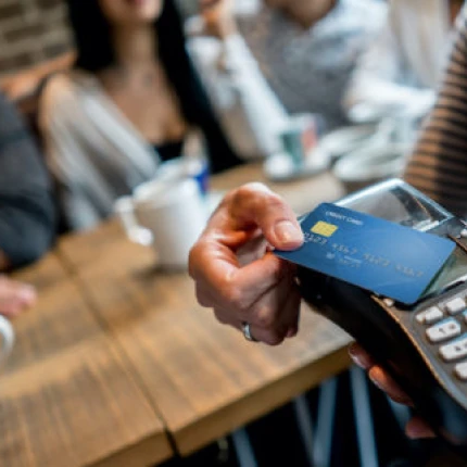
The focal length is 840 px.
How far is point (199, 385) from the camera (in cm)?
54.0
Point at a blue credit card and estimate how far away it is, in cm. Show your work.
Pixel: (370, 251)
Edge pixels: (275, 251), (440, 268)
Span in pixels = sqrt((440 - 275)^2 + (268 - 251)^2) = 166 px
Actual span ≈ 8.2 cm
Distance = focal length * actual span / span in pixels = 840 * 8.2 / 166 = 41.5 cm
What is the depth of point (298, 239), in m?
0.425
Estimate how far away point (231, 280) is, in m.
0.446
